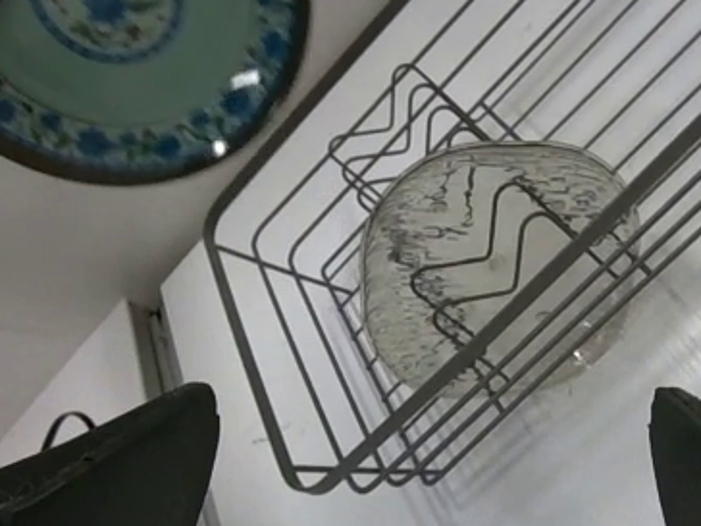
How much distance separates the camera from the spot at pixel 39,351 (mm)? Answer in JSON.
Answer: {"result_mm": 822}
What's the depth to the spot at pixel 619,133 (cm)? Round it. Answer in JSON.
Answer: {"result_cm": 46}
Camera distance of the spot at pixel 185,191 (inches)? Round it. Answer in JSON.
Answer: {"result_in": 30}
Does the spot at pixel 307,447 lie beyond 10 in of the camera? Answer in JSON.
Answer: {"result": true}
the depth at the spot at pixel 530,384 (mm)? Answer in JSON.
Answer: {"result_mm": 421}
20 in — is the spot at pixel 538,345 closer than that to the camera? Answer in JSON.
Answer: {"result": true}
